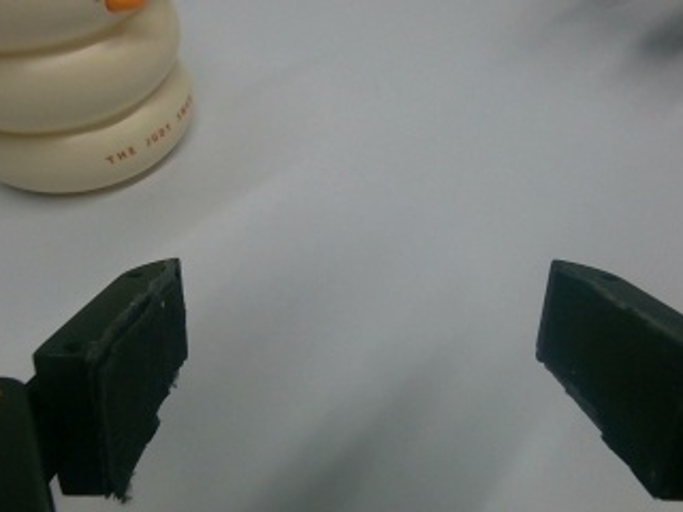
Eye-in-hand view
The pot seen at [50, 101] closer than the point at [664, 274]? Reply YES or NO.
YES.
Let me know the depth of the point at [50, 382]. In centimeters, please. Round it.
Approx. 6 centimeters.
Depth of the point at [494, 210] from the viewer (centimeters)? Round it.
Approx. 22 centimeters.
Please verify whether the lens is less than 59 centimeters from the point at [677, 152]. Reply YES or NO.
YES.
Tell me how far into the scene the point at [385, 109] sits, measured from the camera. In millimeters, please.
Approx. 254 millimeters.
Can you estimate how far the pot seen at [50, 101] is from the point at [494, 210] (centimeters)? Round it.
Approx. 19 centimeters.
